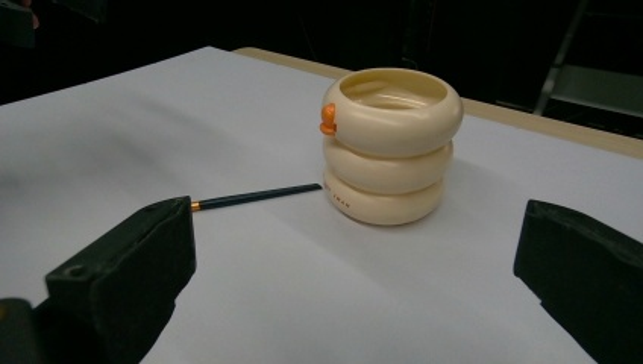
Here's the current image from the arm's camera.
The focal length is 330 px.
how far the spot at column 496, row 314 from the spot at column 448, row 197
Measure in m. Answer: 0.110 metres.
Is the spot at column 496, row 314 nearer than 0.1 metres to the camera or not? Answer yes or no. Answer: No.
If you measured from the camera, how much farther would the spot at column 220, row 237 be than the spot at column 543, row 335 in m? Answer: 0.072 metres.
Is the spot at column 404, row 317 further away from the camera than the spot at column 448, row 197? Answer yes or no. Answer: No.
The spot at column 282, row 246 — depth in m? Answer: 0.252 metres.
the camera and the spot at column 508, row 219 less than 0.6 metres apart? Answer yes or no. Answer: Yes.
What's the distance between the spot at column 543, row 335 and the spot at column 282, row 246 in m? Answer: 0.175 metres.
